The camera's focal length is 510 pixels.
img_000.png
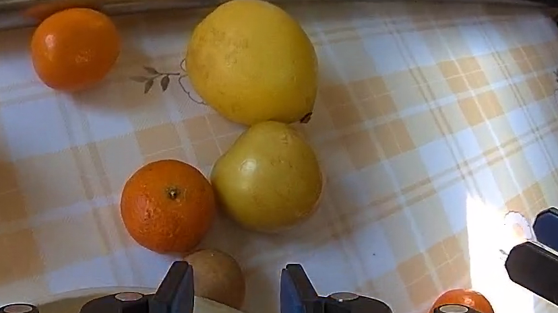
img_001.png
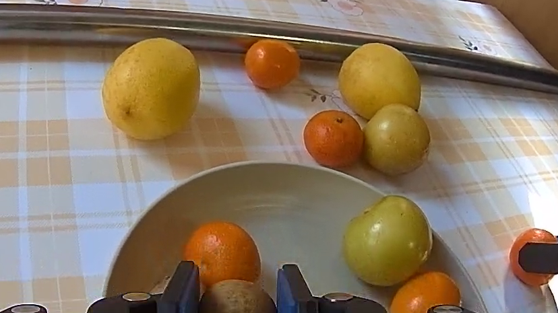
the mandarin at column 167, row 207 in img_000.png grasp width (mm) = 37
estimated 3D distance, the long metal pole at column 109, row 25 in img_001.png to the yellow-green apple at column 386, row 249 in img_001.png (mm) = 226
